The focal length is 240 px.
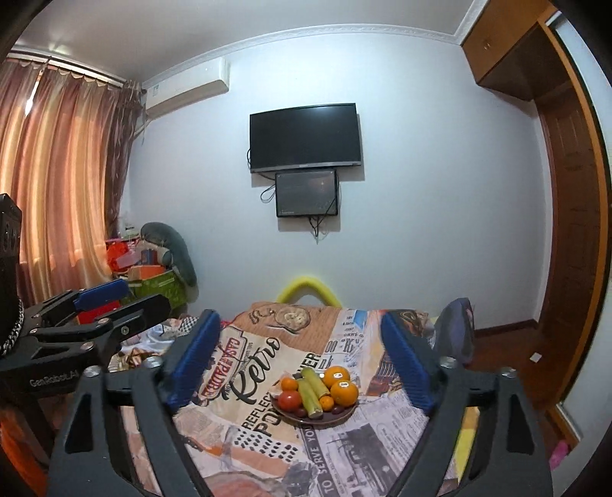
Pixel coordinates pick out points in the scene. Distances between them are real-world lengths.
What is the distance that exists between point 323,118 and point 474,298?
5.426 ft

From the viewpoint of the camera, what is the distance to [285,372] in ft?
1.875

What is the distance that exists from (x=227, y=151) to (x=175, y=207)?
61.7 centimetres

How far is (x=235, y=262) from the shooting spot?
1.669 metres

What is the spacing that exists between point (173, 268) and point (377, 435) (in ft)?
5.626

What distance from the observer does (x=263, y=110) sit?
4.784ft

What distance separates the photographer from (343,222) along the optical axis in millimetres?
1483

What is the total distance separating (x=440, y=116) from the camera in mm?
1224

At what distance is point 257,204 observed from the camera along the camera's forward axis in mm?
1574

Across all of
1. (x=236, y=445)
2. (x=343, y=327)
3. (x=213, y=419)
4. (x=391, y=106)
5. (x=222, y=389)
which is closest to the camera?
(x=236, y=445)

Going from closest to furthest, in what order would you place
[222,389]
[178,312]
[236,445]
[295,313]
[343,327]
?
1. [236,445]
2. [222,389]
3. [343,327]
4. [295,313]
5. [178,312]

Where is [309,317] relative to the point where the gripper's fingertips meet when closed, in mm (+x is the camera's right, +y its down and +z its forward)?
(35, 193, 698)

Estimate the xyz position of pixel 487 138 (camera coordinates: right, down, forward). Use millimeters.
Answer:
(1378, -838, 1163)

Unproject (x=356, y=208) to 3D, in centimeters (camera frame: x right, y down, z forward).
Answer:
(36.5, -28.4, 145.3)

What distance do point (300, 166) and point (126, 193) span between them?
5.574 ft

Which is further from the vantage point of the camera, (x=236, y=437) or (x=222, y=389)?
(x=222, y=389)

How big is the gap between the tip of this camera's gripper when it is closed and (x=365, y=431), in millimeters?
402

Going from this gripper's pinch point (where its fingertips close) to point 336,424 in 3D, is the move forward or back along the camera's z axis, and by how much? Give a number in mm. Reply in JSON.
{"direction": "forward", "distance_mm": 251}

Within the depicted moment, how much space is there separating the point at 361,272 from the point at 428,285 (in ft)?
1.610

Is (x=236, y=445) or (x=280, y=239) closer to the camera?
(x=236, y=445)

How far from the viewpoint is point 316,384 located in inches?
18.75

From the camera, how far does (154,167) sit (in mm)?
1696

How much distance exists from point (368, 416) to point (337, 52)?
2031 millimetres

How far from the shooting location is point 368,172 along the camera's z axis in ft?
4.591

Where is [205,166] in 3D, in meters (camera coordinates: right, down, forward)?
(-0.701, -0.658, 1.603)

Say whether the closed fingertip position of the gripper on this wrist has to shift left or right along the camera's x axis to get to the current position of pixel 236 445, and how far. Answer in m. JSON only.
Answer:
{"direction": "left", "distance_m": 0.115}
